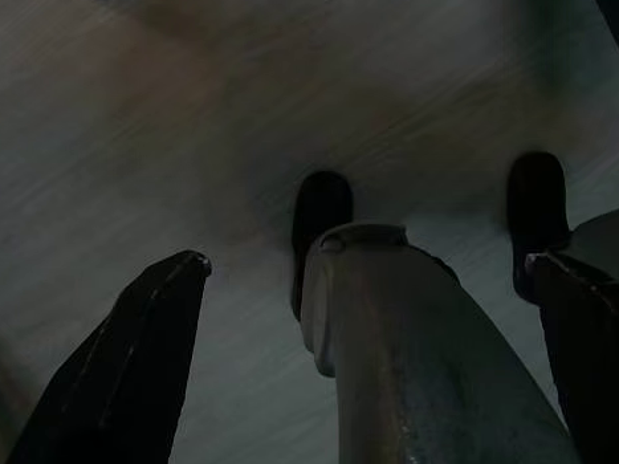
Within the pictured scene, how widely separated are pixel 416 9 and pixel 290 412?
51.6cm

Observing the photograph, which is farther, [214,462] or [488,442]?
[214,462]

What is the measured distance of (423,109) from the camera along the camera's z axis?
618 mm

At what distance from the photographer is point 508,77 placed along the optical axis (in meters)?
0.614

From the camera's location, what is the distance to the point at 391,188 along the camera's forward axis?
0.639m

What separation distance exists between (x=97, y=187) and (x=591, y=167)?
0.595 m

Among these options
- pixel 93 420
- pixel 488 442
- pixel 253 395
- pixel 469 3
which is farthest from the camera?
pixel 253 395

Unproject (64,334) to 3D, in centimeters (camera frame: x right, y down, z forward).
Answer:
(-30.0, 12.5, 66.9)

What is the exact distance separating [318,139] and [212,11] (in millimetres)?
185

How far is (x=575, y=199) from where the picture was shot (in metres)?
0.651

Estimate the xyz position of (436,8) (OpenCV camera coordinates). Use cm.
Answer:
(14.5, -25.5, 59.4)

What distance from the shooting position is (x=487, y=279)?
67.1 cm

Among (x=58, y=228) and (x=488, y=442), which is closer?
(x=488, y=442)

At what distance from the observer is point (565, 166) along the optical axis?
2.103ft

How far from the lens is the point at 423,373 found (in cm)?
16.4

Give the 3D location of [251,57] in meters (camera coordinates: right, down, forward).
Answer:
(-0.066, -0.199, 0.602)

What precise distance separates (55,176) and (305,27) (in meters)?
0.336

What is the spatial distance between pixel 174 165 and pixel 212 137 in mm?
56

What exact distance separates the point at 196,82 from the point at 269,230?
0.189 m

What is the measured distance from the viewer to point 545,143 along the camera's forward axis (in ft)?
2.080

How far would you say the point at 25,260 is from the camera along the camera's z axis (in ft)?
2.117

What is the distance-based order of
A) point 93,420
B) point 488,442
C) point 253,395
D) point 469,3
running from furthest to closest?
point 253,395
point 469,3
point 488,442
point 93,420
